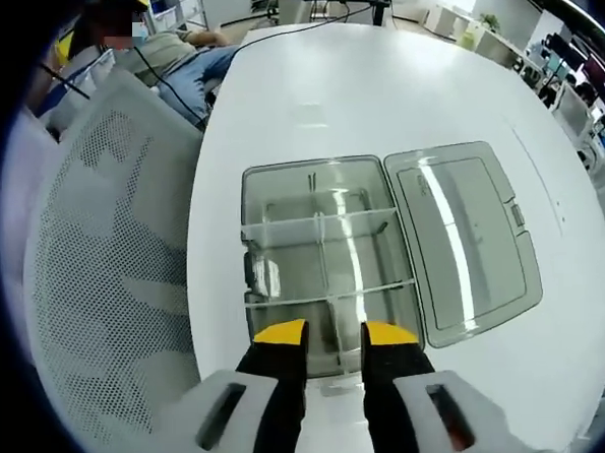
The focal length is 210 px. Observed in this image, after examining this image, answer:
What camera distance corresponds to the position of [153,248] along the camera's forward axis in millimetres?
200

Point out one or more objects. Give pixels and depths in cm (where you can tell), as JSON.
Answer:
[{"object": "clear box", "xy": [321, 259]}, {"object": "white tabletop", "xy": [373, 91], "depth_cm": 27.5}]

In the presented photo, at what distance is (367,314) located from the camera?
6.58 inches

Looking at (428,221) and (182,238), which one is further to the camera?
(182,238)

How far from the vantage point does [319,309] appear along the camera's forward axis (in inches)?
6.79

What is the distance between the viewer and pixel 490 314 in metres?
0.109

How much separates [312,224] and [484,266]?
147 millimetres

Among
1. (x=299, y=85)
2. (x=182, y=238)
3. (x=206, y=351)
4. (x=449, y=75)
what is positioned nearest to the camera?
(x=206, y=351)

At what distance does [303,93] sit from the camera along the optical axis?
0.277m

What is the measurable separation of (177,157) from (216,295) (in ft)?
0.608

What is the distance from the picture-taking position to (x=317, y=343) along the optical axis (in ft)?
0.528

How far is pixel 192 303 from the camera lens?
7.08 inches

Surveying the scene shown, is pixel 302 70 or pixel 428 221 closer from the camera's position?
pixel 428 221

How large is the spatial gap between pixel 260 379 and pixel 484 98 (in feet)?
1.973

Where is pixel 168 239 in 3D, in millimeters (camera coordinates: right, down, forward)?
(-161, 15, 219)

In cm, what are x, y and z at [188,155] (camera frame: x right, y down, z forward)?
(-16.0, -9.6, 25.5)

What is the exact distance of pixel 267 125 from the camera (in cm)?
25.4

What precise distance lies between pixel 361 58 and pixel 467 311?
0.461 m
